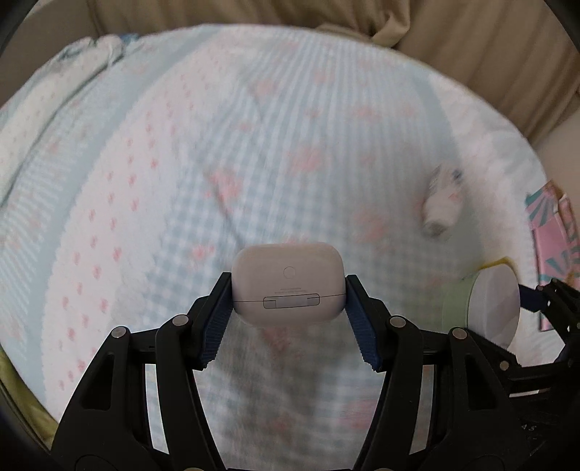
the point at (233, 45) range from camera: 404 millimetres
the point at (251, 231) range from camera: 220 millimetres
the point at (271, 241) range from camera: 217 millimetres
the point at (384, 103) range from camera: 344 millimetres
the point at (132, 226) range from camera: 208 millimetres
the point at (357, 155) range from camera: 278 millimetres
viewer distance to the point at (243, 58): 371 millimetres
Euclidean distance the point at (384, 103) to the point at (132, 226): 441 millimetres
